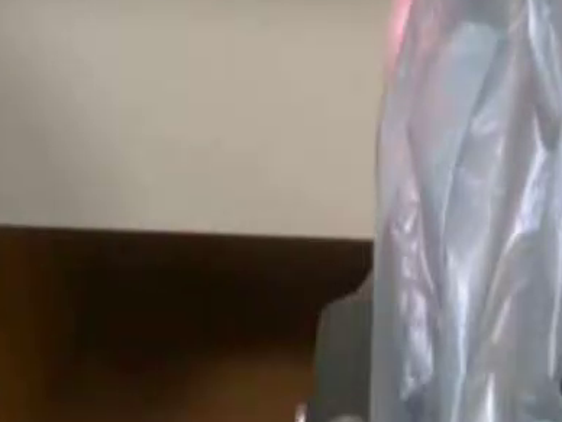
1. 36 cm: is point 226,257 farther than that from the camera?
Yes.
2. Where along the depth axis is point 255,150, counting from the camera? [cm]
37.3 cm.
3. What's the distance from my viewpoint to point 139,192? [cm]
38.9 cm.
